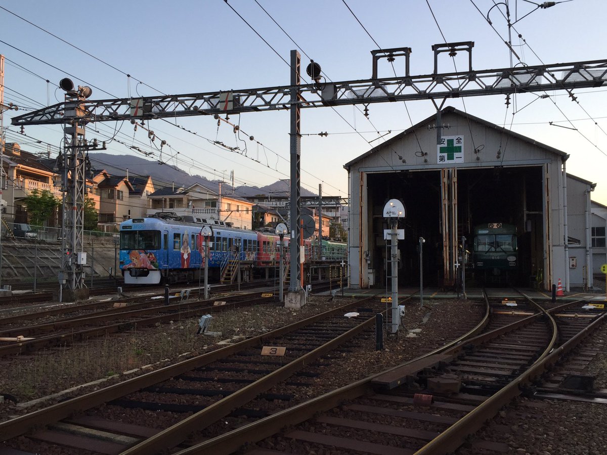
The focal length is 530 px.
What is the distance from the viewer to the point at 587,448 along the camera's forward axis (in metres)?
4.66

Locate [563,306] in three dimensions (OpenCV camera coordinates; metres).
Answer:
(8.54, 2.60, 17.36)

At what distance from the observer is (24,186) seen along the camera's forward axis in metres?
41.7

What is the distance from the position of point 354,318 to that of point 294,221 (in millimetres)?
4207

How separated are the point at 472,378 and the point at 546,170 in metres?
19.7

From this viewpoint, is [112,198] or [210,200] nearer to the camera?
[112,198]

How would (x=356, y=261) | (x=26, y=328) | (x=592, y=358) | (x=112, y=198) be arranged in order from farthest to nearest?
1. (x=112, y=198)
2. (x=356, y=261)
3. (x=26, y=328)
4. (x=592, y=358)

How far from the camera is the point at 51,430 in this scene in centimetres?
502

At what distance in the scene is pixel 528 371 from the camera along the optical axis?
6977 mm

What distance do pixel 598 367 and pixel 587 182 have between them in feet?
87.4

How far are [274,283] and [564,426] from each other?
24.4m

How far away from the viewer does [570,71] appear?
15258mm

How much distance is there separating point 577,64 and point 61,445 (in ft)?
52.3

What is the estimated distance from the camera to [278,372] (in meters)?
6.81

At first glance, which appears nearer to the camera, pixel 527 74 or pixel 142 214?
pixel 527 74

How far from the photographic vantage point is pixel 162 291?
22922 mm

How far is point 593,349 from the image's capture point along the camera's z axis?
9.77m

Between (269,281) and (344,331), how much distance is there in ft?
69.5

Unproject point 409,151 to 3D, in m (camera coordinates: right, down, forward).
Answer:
(5.09, -3.63, 25.38)

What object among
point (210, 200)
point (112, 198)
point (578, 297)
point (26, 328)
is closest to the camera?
point (26, 328)

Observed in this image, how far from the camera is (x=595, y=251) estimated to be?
4841cm

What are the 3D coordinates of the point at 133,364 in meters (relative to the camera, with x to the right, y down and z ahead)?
(-2.52, 2.04, 7.84)

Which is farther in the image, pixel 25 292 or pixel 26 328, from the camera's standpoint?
pixel 25 292
